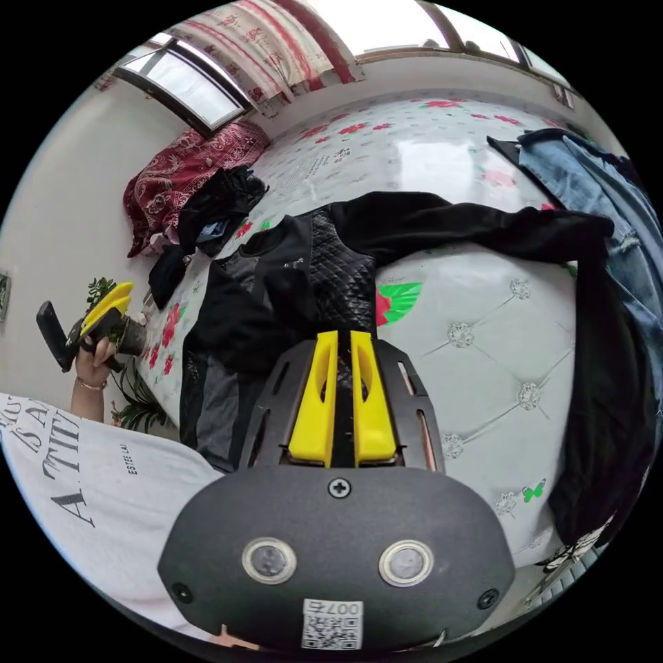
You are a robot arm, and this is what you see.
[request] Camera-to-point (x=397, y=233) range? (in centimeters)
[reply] 32.9
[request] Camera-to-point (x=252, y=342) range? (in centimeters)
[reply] 40.1
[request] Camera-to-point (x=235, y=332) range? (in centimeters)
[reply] 43.1
